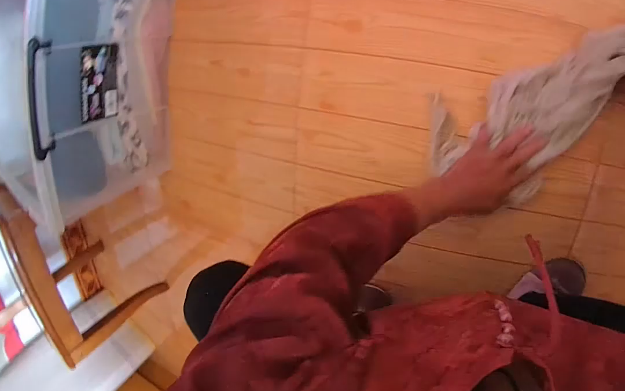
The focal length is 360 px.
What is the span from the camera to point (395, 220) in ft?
1.267

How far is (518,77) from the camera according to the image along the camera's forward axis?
1.320 ft

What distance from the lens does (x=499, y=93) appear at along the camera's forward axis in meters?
0.420

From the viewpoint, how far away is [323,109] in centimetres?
59.0

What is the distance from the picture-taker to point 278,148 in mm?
673

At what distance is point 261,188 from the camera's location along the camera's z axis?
0.733m

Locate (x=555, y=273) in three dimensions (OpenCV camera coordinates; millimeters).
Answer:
(381, 140, 468)

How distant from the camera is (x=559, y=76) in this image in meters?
0.369

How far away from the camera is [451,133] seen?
495 mm

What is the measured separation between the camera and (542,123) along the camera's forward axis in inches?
15.68
